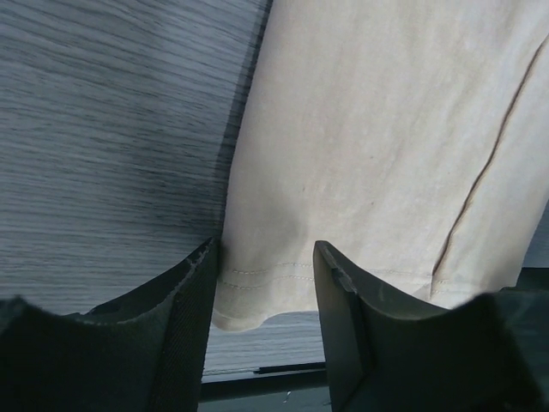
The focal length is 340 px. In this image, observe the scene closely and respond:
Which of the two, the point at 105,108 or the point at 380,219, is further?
the point at 380,219

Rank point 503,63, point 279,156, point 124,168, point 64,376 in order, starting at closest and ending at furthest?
point 64,376
point 124,168
point 279,156
point 503,63

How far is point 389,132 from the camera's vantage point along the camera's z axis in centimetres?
16.5

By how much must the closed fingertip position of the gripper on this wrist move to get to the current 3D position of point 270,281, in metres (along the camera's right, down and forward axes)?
(0.001, 0.017, 0.014)

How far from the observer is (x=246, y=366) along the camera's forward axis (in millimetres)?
187

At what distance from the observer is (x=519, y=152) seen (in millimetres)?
207

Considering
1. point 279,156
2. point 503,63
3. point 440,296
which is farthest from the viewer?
point 440,296

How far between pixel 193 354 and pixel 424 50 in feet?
0.523

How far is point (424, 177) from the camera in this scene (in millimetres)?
184

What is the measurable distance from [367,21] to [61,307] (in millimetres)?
172

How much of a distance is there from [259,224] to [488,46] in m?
0.146

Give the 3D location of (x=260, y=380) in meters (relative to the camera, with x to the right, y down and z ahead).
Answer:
(-0.009, 0.101, 0.196)

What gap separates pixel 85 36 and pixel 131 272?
0.089 m

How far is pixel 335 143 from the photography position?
15.5 cm

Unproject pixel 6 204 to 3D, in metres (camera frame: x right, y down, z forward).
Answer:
(-0.092, -0.001, 0.114)

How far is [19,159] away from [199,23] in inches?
3.00

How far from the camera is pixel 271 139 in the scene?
0.142 m

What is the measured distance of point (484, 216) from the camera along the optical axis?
0.218 m

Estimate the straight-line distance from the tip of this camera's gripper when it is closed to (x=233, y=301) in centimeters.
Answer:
3.1

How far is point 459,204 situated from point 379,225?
2.32 inches

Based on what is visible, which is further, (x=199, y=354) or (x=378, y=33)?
(x=378, y=33)

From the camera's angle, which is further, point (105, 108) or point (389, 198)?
point (389, 198)

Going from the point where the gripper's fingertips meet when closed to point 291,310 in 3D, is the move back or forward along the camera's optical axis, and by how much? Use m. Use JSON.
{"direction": "forward", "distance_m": 0.028}

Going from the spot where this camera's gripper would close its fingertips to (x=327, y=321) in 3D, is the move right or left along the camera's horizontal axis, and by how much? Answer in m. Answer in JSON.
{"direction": "right", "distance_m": 0.021}

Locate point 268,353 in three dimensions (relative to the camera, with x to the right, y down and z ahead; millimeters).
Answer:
(-4, 82, 190)

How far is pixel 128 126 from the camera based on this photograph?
0.120 meters

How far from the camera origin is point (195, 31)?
0.117 m
